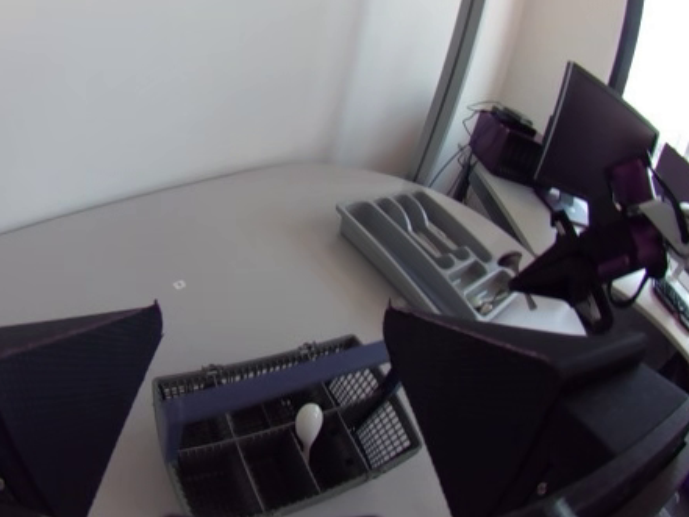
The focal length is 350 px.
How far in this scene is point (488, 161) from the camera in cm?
132.3

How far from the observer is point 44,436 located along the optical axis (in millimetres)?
41

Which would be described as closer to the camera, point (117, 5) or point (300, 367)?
point (300, 367)

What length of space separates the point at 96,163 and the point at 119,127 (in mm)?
85

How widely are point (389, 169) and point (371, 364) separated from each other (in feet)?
4.059

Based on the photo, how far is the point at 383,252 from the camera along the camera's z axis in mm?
635

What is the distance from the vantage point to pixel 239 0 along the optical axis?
0.538 m

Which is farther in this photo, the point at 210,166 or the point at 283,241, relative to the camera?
the point at 210,166

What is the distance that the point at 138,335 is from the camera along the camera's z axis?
7.9 cm

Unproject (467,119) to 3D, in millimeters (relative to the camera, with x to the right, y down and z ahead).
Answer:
(549, -566, 1369)

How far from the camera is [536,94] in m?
1.751

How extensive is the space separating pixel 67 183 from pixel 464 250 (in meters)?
0.816

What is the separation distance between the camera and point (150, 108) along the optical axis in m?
0.554

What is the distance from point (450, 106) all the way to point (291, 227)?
57.5 cm

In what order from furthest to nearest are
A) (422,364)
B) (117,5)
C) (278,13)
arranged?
(278,13), (117,5), (422,364)

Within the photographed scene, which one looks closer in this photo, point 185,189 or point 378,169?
point 185,189

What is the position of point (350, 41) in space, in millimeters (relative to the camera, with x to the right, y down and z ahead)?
(41, -574, 823)

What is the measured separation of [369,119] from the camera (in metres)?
1.094

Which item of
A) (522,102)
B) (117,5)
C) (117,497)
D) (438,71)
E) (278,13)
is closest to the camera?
(117,497)

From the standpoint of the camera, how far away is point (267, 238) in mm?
659

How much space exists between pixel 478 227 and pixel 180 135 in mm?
794

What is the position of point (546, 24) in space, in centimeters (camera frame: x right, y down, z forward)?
(129.4, -129.4, 151.2)

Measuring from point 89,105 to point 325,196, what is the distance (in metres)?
0.558
